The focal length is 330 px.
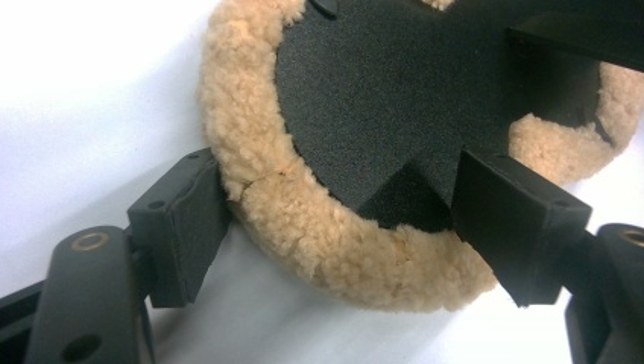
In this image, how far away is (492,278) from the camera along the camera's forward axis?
94mm

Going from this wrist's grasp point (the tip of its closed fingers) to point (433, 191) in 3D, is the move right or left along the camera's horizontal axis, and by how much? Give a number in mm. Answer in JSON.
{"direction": "right", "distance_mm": 28}

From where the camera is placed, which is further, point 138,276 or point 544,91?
point 544,91

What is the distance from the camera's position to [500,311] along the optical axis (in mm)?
133

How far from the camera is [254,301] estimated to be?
10.0 centimetres

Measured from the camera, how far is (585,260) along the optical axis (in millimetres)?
66

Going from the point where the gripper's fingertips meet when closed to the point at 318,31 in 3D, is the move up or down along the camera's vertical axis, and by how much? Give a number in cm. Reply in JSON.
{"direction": "up", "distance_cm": 4.3}

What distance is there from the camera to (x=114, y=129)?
3.87 inches

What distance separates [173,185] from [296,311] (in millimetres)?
57

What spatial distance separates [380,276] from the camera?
0.086 m

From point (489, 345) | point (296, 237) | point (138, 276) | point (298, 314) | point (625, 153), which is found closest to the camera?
point (138, 276)

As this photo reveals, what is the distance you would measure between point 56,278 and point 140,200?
18 millimetres

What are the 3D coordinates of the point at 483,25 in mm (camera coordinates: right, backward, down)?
(67, -136, -66)

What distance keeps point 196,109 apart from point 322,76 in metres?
0.044

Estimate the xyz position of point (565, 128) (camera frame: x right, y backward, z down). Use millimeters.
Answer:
(99, -133, -22)

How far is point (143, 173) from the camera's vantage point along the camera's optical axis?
9.8 cm

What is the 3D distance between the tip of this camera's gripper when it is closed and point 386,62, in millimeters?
40

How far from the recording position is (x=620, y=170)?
0.195m

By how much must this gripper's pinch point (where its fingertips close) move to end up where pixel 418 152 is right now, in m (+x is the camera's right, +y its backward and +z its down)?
(0.026, 0.002, -0.005)

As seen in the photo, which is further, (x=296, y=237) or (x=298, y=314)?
(x=298, y=314)

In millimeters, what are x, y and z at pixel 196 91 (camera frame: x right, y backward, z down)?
(-42, -111, -31)

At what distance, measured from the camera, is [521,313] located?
0.137 m

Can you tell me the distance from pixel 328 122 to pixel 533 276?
0.207ft

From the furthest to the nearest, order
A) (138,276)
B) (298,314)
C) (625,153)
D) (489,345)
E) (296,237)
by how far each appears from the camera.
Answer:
(625,153) → (489,345) → (298,314) → (296,237) → (138,276)

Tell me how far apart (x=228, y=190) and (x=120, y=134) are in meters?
0.045

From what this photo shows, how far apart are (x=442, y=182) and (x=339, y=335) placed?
2.31 inches

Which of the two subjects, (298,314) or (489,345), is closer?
(298,314)
